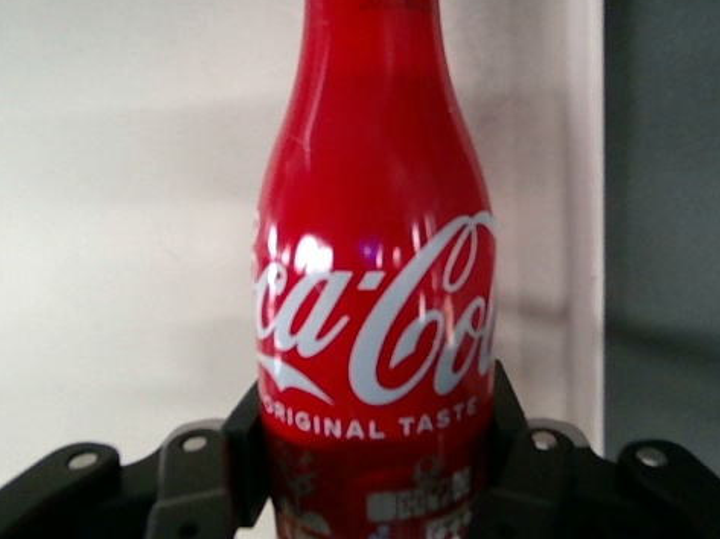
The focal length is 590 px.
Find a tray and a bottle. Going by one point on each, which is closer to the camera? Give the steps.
Tray: pixel (111, 3), depth ≈ 20.1 cm
Bottle: pixel (375, 242), depth ≈ 10.4 cm
Comparison: 10.4 < 20.1
Closer: bottle
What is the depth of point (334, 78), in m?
0.110
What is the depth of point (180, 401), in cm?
22.9
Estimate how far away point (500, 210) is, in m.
0.180
